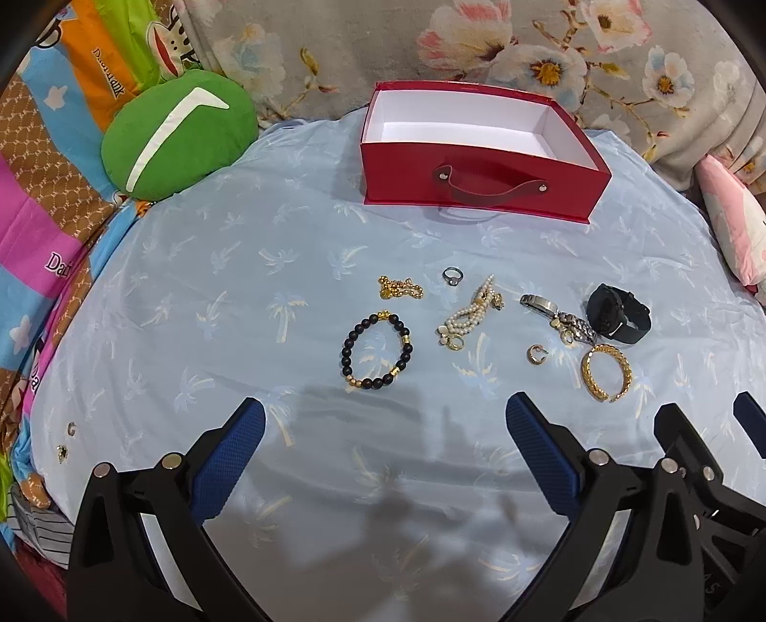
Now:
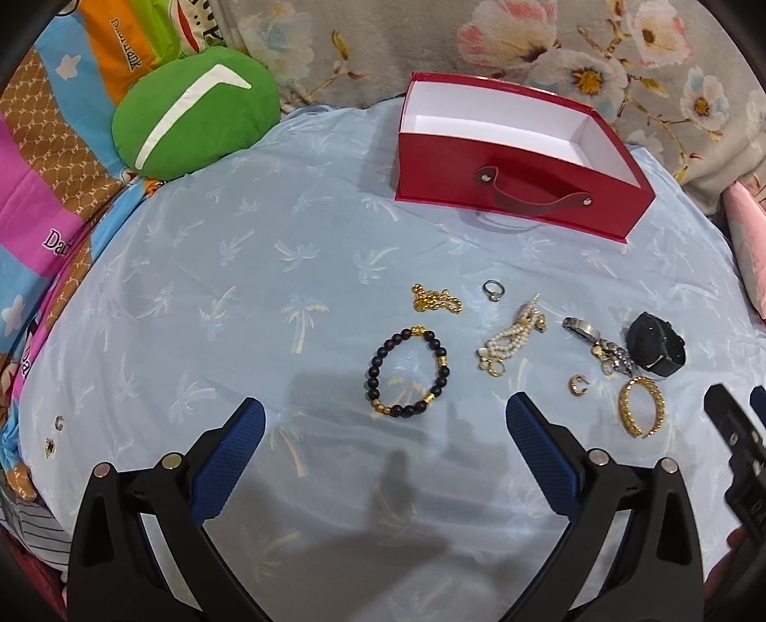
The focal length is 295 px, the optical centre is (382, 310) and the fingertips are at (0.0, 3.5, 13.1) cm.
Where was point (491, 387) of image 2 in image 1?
[451, 360]
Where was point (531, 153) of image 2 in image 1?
[483, 149]
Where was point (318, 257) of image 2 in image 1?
[297, 260]
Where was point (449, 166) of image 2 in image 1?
[409, 169]
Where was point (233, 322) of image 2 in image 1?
[226, 322]
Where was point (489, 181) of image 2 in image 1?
[446, 179]
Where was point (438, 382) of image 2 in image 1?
[402, 357]
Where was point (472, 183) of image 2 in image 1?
[432, 182]
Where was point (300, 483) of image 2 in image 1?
[289, 452]
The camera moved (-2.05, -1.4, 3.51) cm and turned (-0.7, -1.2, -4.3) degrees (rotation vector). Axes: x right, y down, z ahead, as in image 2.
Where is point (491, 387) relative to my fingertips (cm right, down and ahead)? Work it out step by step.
In image 1: (451, 360)
Lens distortion: too large to triangulate
Depth by eye ≈ 19.9 cm
Right of the camera ≈ 7.9 cm
Down from the camera ≈ 5.6 cm
From the fingertips = (right, down, depth) - fingertips = (7.9, 5.6, 19.9) - (0.0, 3.5, 13.1) = (7.9, 2.1, 6.8) cm
Between the fingers? no
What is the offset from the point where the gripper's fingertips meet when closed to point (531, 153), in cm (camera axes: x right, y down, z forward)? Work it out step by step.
In image 1: (483, 149)
Lens distortion: too large to triangulate
Depth by eye ≈ 24.0 cm
Right of the camera ≈ 15.0 cm
Down from the camera ≈ -15.9 cm
From the fingertips = (right, down, depth) - fingertips = (15.0, -15.9, 24.0) - (0.0, 3.5, 13.1) = (15.0, -19.4, 10.9) cm
Between the fingers? no
